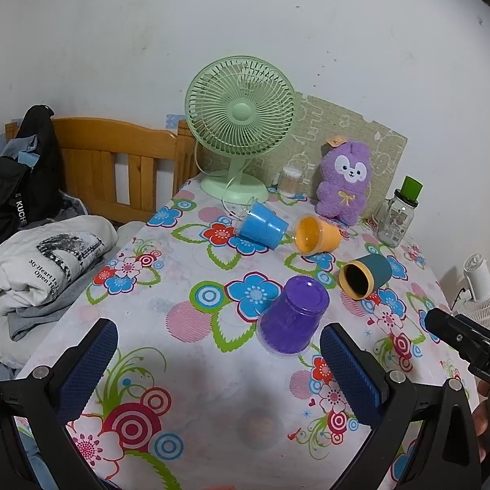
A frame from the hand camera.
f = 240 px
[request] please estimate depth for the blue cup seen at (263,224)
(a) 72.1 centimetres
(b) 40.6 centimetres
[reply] (b) 40.6 centimetres
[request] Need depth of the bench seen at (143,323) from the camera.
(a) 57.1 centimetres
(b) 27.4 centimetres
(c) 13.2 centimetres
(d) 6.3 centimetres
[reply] (b) 27.4 centimetres
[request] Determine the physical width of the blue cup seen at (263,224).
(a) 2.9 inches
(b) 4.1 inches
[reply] (a) 2.9 inches
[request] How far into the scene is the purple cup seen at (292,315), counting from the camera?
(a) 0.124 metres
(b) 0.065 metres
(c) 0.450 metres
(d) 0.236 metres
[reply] (d) 0.236 metres
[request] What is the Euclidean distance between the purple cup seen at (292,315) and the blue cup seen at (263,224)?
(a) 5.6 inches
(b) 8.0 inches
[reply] (b) 8.0 inches
